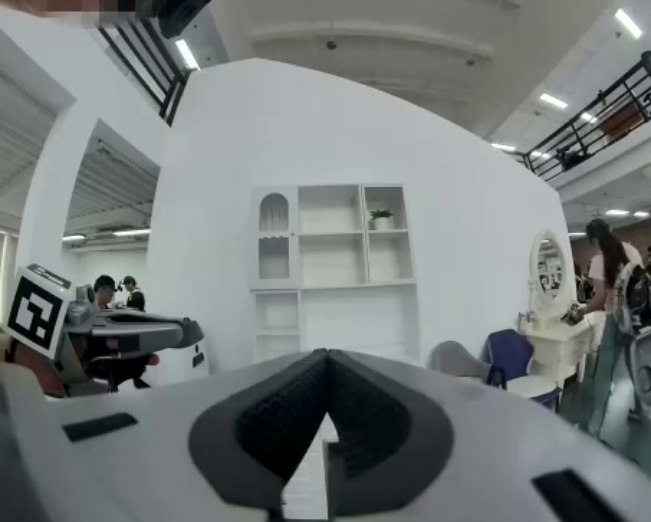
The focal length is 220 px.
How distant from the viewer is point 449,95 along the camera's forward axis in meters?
4.30

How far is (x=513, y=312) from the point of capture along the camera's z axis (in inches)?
59.34

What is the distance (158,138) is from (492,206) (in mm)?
3144

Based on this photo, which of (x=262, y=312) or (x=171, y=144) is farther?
(x=171, y=144)

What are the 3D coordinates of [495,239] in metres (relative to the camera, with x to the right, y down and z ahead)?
(1.456, -0.170, 1.580)

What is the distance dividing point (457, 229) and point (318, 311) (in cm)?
127.1

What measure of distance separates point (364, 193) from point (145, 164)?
196.5 centimetres

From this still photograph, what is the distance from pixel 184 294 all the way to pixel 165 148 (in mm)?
1440

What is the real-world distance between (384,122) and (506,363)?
2222 millimetres

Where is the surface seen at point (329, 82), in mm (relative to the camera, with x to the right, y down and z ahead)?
(38, -1770, 1775)

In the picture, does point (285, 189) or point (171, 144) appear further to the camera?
point (171, 144)

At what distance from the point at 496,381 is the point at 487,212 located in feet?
4.53

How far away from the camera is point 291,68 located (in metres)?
1.82

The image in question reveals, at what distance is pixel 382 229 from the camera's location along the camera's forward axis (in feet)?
4.40

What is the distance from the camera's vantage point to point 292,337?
1430 mm

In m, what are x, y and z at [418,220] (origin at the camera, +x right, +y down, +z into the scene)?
(0.723, -0.308, 1.584)

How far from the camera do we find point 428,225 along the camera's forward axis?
1.58 m

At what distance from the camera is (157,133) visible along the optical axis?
155.0cm

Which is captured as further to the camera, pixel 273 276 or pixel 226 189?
pixel 226 189

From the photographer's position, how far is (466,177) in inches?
64.79

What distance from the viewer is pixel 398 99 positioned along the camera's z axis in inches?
69.11
